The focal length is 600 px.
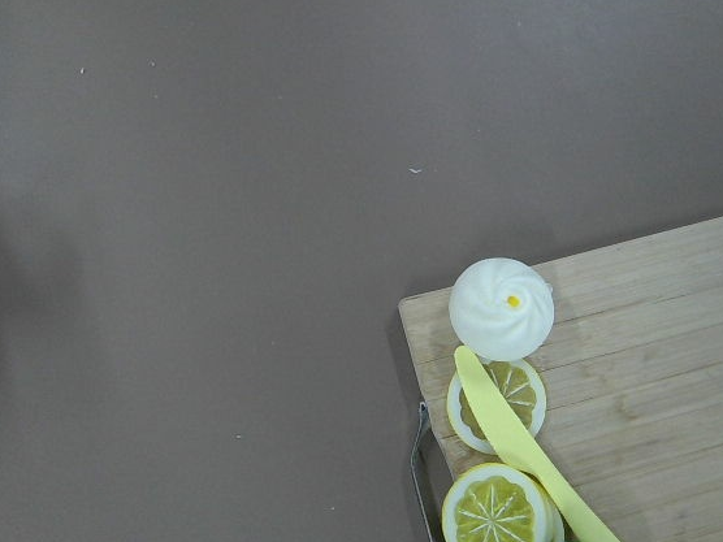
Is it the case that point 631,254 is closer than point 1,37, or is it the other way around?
point 631,254

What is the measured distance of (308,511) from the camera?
1.177 feet

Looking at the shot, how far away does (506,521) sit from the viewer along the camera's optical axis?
1.079ft

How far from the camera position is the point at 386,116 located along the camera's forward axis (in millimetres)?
404

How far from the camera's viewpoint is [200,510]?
35.7 cm

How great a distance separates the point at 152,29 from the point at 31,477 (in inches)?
11.65

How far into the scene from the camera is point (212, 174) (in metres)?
0.394

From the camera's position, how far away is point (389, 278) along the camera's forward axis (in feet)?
1.261

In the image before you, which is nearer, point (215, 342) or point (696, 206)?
point (215, 342)

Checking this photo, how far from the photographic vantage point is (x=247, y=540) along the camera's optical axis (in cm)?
35.5

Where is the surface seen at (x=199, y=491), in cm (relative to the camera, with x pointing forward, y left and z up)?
(35.9, 9.5, -13.0)

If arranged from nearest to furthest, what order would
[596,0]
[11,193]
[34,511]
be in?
[34,511], [11,193], [596,0]

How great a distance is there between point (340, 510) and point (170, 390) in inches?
4.87

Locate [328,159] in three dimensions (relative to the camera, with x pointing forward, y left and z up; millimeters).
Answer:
(397, 22, 74)

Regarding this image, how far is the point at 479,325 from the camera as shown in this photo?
1.090ft

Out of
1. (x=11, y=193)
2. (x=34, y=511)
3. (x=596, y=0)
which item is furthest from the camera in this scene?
(x=596, y=0)

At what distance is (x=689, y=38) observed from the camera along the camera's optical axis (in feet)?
1.379

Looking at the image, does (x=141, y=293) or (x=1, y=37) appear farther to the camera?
(x=1, y=37)

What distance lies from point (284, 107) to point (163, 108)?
0.262ft

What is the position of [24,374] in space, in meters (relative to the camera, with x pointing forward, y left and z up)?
(0.368, 0.204, -0.063)

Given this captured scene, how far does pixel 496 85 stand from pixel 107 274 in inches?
11.18

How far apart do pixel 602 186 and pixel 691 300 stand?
3.56 inches

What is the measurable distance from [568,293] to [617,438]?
8.9 cm
